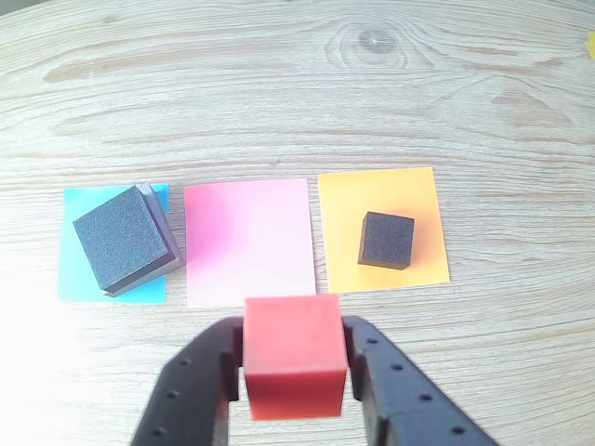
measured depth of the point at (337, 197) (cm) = 25.1
